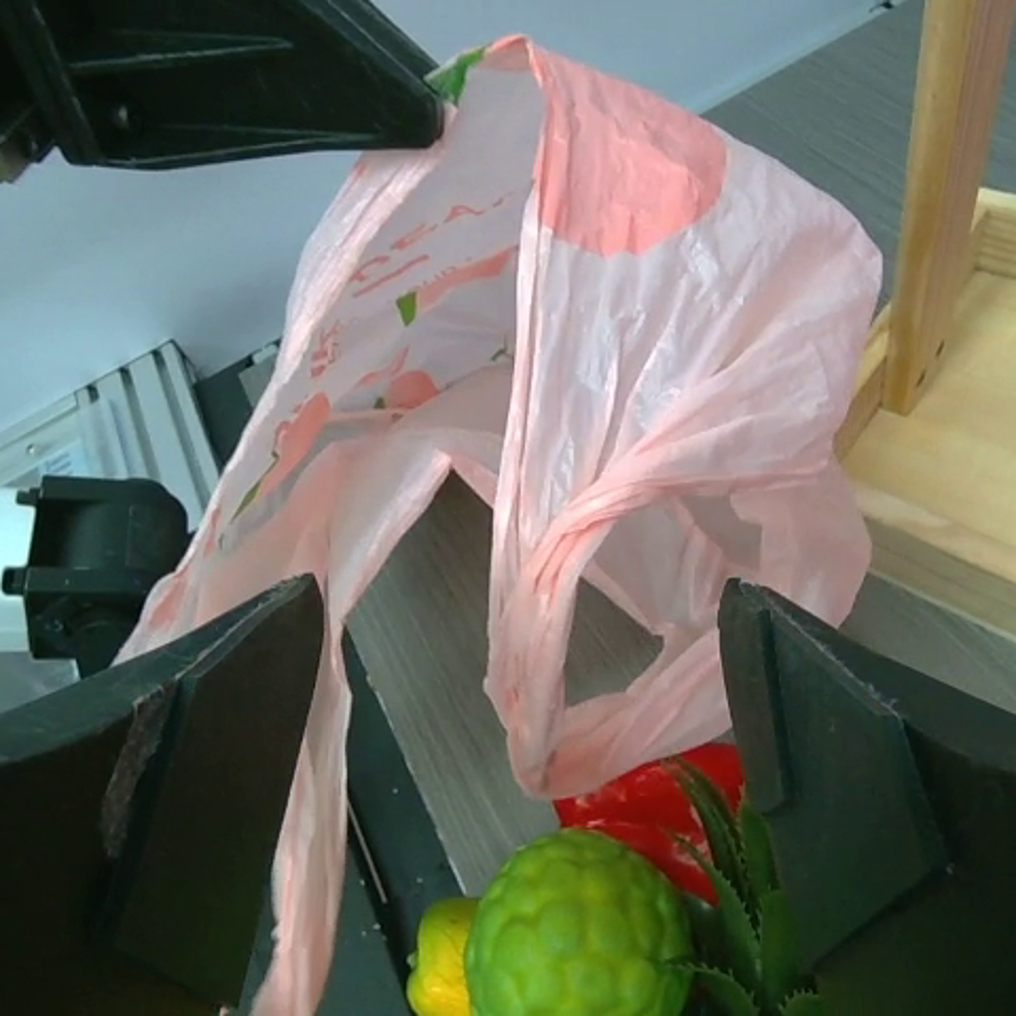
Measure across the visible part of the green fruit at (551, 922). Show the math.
Real span ≈ 6.7 cm
Opposite edges: (473, 922), (686, 922)
Apparent span = 686 − 473 = 213 px
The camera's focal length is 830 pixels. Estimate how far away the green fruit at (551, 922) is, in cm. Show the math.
Depth = focal length × real span ÷ apparent span = 830 × 6.7 ÷ 213 = 26.1 cm
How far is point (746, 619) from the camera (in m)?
0.14
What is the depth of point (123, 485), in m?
0.40
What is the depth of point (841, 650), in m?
0.11
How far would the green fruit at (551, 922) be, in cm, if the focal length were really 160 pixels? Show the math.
Depth = focal length × real span ÷ apparent span = 160 × 6.7 ÷ 213 = 5.0 cm
